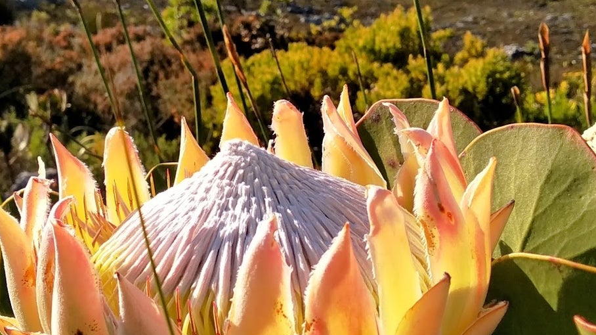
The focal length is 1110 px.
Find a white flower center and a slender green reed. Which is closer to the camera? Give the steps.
White flower center: pixel (232, 224), depth ≈ 41.4 cm
Slender green reed: pixel (123, 19), depth ≈ 56.0 cm
Depths: 41.4 < 56.0
Closer: white flower center
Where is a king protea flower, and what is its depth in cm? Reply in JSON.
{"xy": [248, 284], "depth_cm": 35.8}
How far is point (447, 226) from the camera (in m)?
0.367
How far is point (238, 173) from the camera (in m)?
0.425
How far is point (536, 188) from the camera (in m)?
0.438
